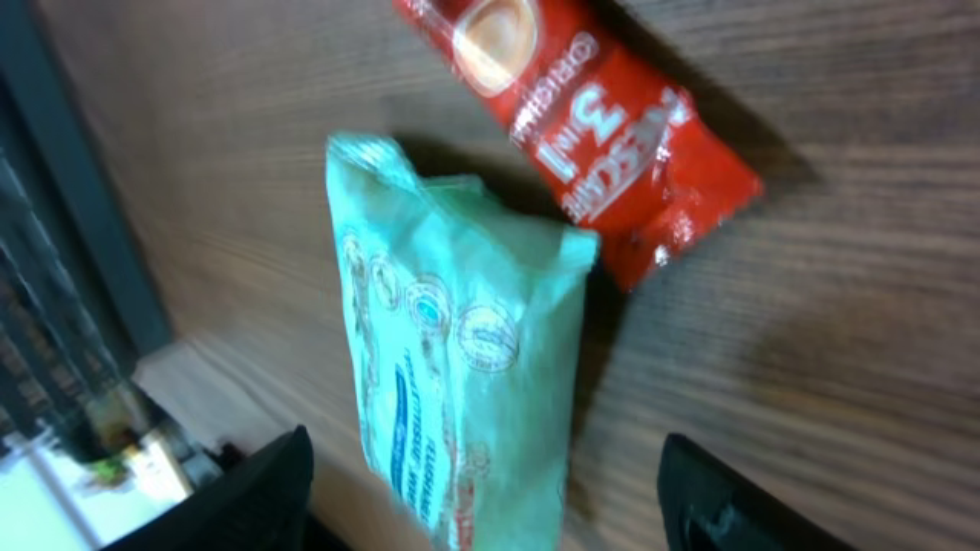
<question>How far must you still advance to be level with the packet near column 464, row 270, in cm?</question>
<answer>1.7</answer>
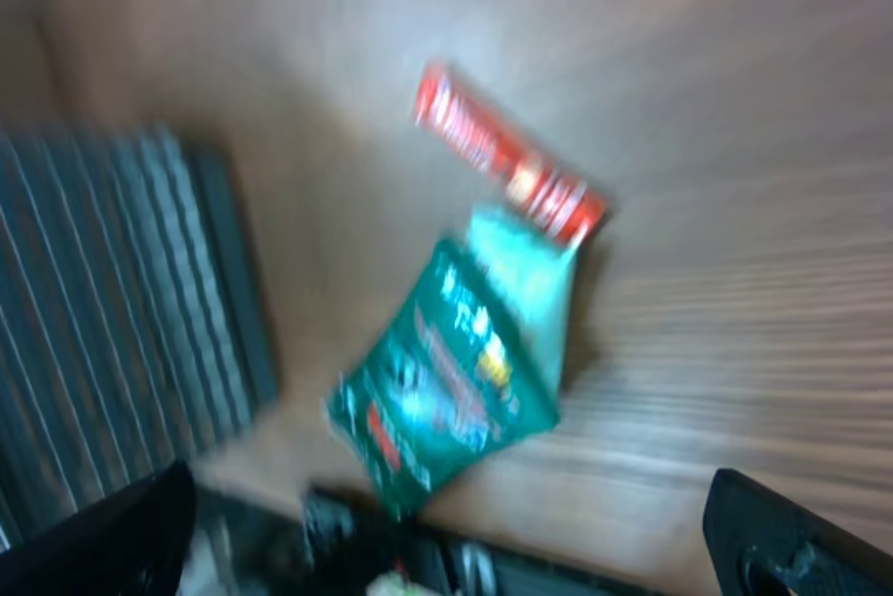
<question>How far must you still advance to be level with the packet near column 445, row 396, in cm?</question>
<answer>24.8</answer>
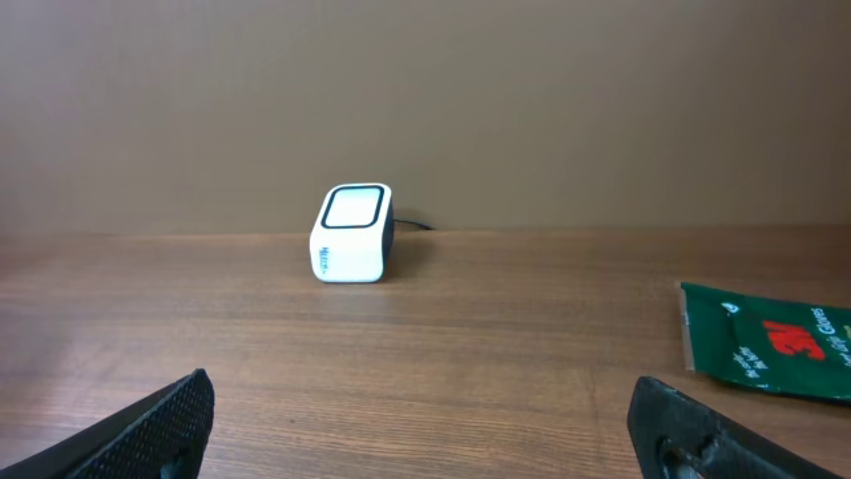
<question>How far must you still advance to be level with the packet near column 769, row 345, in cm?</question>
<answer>20.9</answer>
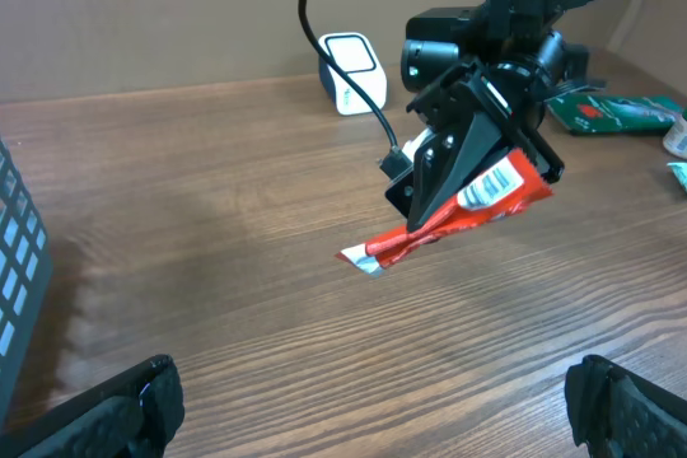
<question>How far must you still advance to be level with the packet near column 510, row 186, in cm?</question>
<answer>12.2</answer>
